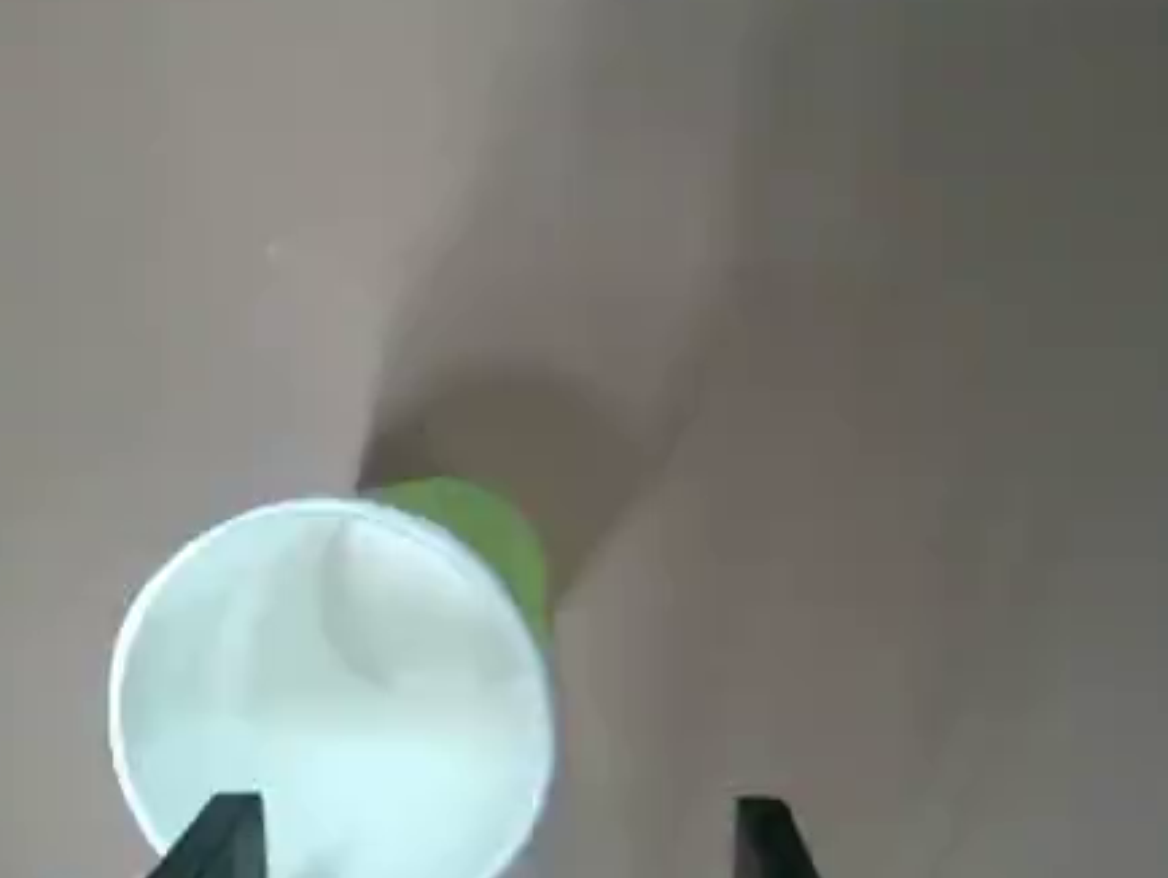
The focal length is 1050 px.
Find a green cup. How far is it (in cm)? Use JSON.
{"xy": [337, 720], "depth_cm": 23.0}
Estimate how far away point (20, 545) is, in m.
0.26
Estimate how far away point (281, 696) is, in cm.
21.5
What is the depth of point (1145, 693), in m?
0.24
